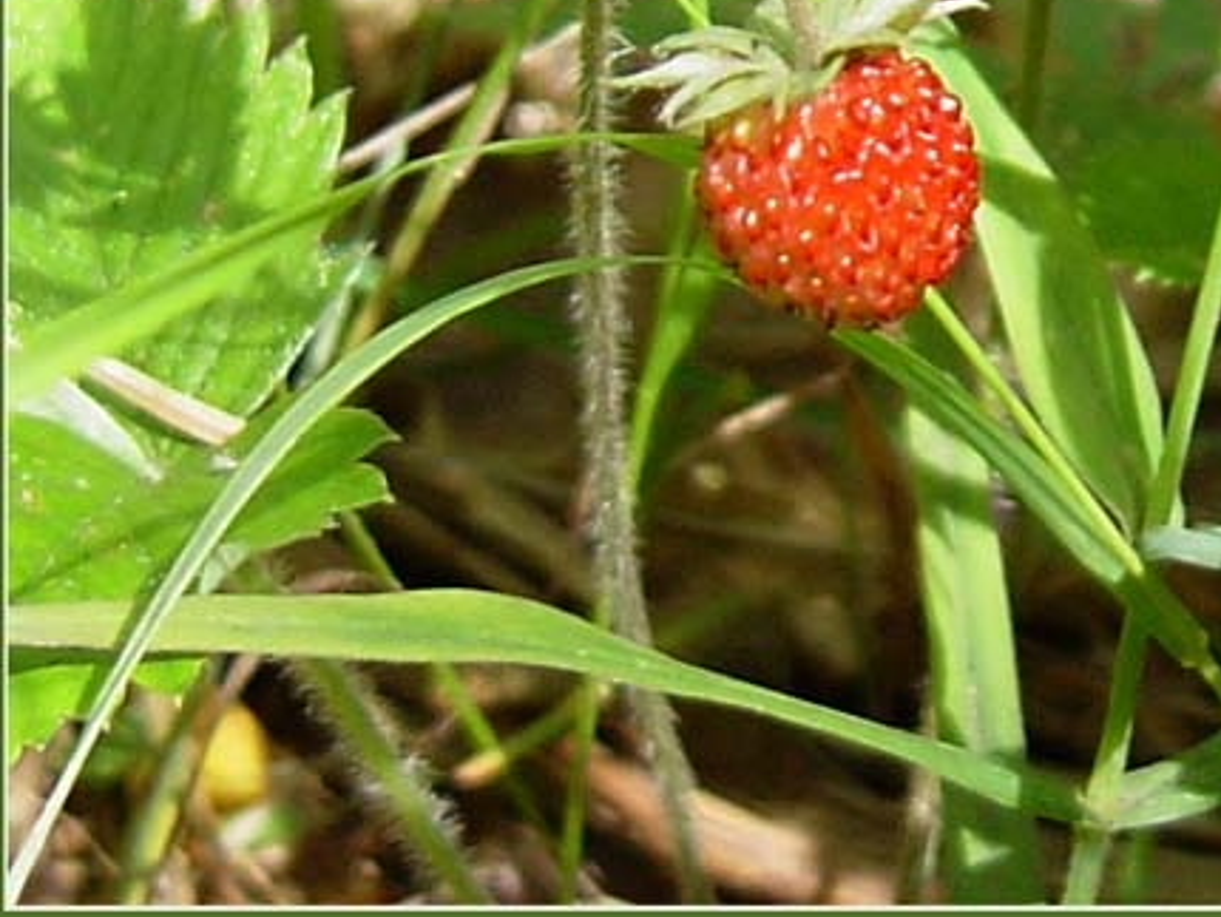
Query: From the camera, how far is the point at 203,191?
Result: The depth is 197 millimeters.
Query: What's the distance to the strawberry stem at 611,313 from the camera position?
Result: That's 191 millimeters.
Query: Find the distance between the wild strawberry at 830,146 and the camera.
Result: It's about 165 millimeters away.
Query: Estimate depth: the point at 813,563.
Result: The point at 813,563 sits about 253 millimeters away.
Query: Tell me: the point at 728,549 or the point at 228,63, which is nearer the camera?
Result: Pretty sure it's the point at 228,63.
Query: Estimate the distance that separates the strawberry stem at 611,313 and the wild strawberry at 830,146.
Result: They're about 29 millimeters apart.
